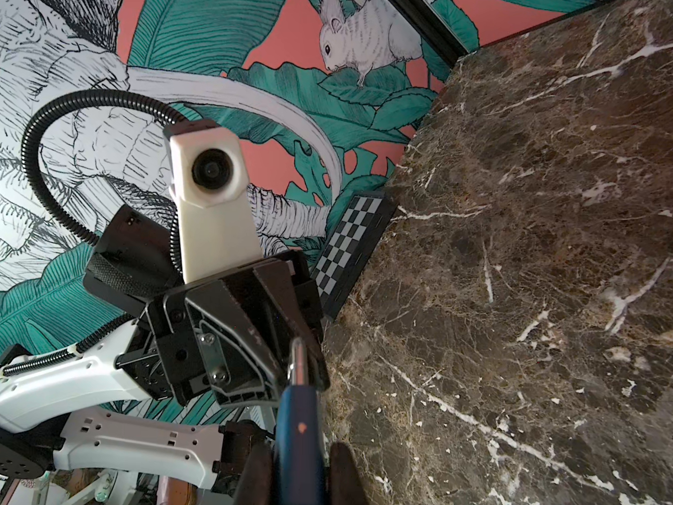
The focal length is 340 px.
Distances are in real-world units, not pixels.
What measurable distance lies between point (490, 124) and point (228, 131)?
0.501 meters

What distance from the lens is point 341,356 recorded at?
0.574 metres

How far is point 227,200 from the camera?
0.176 metres

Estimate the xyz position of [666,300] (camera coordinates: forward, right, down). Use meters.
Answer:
(0.295, 0.254, 0.036)

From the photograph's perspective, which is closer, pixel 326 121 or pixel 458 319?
pixel 458 319

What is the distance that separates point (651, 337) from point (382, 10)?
0.678 metres

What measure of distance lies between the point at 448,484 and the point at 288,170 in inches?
22.00

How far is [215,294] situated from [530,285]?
34.4 cm

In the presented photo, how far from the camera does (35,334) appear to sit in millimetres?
580

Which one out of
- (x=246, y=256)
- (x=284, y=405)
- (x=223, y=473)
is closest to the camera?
(x=284, y=405)

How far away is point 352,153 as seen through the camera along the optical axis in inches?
29.32

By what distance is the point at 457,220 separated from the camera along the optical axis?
0.516 m

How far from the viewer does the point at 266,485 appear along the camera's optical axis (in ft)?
0.228

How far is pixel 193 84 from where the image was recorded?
59.6cm

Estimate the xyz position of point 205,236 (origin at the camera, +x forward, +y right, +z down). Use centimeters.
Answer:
(18.3, -7.5, -0.8)

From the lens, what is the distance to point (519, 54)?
58.5 cm

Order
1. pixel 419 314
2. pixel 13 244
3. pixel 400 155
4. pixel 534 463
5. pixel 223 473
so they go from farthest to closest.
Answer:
pixel 400 155
pixel 13 244
pixel 419 314
pixel 223 473
pixel 534 463

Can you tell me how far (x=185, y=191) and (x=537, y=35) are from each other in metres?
0.626

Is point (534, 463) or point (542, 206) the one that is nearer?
point (534, 463)

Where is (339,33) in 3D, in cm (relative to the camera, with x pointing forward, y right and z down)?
(68.3, 0.0, -40.0)

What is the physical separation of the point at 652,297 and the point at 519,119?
297mm

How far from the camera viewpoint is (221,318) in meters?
0.149
